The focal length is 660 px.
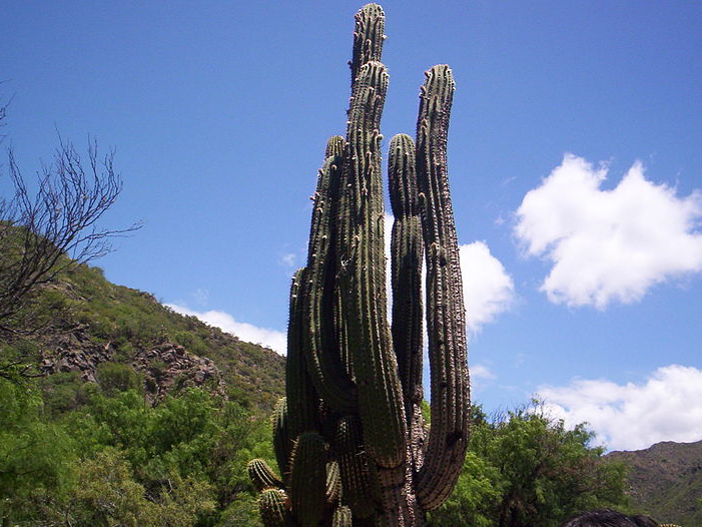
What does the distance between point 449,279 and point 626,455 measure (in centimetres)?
4184

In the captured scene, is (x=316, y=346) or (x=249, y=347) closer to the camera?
(x=316, y=346)

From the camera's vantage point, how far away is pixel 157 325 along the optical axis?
4903cm

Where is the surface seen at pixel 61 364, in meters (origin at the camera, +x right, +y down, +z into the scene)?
(-15.83, 5.50, 36.04)

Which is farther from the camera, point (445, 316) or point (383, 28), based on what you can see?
point (383, 28)

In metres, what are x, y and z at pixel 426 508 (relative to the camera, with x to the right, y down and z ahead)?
(0.88, 2.85, 7.75)

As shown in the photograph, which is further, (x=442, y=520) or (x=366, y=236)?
(x=442, y=520)

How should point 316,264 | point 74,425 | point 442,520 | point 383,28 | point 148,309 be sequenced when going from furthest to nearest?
point 148,309, point 74,425, point 442,520, point 383,28, point 316,264

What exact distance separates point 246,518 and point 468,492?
5234 millimetres

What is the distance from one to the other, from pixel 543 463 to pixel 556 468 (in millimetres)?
439

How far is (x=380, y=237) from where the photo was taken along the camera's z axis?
8351 millimetres

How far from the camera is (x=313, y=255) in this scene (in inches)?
366

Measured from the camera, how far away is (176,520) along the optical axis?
1257 centimetres

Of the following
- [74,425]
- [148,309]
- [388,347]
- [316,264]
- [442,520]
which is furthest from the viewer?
[148,309]

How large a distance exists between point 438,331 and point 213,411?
13.1m

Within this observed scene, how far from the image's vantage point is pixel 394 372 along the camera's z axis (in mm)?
7524

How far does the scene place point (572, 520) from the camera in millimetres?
2466

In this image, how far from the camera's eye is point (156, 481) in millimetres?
16208

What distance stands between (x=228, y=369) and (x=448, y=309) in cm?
4321

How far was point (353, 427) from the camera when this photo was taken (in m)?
8.14

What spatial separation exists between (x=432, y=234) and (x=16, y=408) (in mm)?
9450

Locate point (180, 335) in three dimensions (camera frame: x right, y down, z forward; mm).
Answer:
(-12700, 5341, 49305)

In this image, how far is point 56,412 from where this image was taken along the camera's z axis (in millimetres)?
27590
